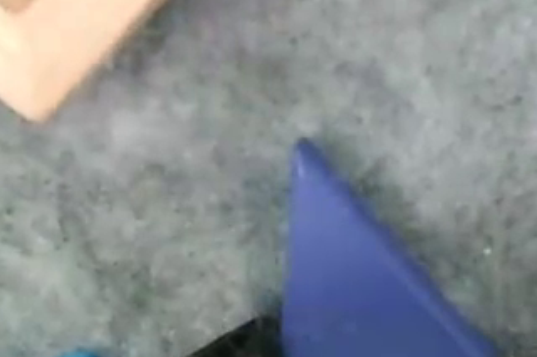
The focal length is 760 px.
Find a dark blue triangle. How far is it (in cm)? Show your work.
Location: (356, 344)
Edges: (281, 337), (496, 348)
Size in pixels = √((496 − 281)² + (348 − 337)²) = 215 px
True size ≈ 3.4 cm
Distance = focal length × true size / size in pixels = 760 × 3.4 / 215 = 12.0 cm
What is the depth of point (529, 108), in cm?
10.5
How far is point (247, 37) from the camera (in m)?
0.101
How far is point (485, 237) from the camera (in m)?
0.114
